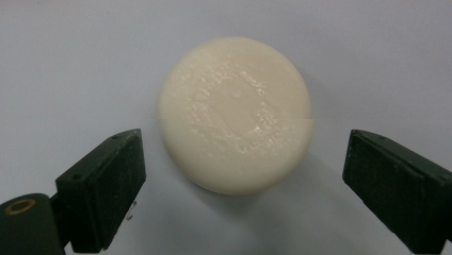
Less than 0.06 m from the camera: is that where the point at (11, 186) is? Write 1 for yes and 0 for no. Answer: 0
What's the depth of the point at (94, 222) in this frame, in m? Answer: The point at (94, 222) sits about 0.062 m away.
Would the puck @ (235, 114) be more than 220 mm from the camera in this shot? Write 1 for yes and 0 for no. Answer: 0
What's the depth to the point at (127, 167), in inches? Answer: 3.2 in.
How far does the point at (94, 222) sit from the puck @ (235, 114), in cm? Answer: Approximately 5.7 cm.
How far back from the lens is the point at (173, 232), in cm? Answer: Roughly 11.6 cm from the viewpoint.
